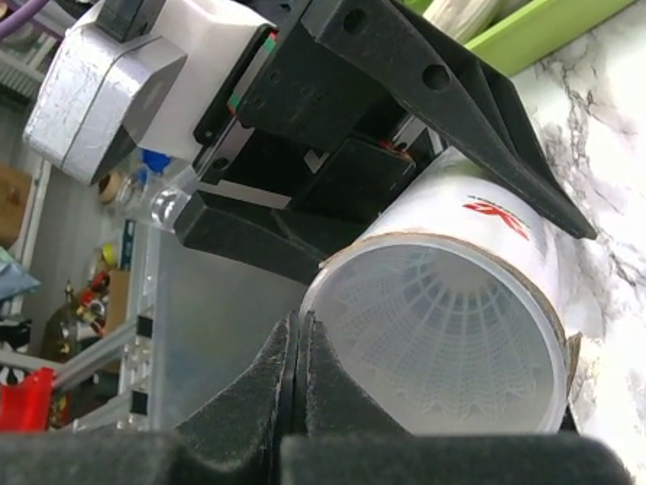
Looking through the camera, the surface at (540, 9) is about 0.453 m away.
Measured from the camera, the surface at (19, 155) is 2.541 m away.
The estimated depth of the surface at (280, 238) from the camera is 0.217 m.
The surface at (177, 87) sits 0.193 m from the camera.
From the viewpoint of this photo, the surface at (36, 384) is 0.972 m away.
In this image, the depth of the surface at (333, 83) is roughly 0.202 m.
From the viewpoint of this photo, the surface at (609, 243) is 0.419 m away.
